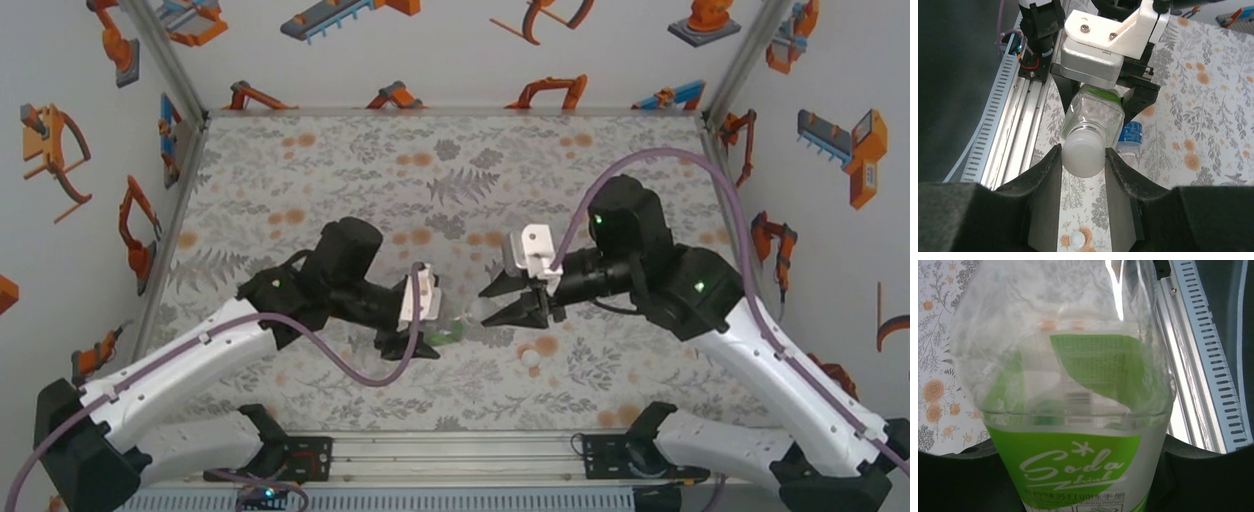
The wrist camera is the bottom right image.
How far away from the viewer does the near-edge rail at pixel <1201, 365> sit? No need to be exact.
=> Approx. 33 centimeters.
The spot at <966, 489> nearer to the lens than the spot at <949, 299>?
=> Yes.
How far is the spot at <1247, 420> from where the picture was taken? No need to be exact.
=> Approx. 31 centimeters.
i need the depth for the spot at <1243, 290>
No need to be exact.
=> Approx. 35 centimeters.
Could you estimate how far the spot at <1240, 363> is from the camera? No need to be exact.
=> Approx. 32 centimeters.
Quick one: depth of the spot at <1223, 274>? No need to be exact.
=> Approx. 36 centimeters.
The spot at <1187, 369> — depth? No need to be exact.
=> Approx. 33 centimeters.
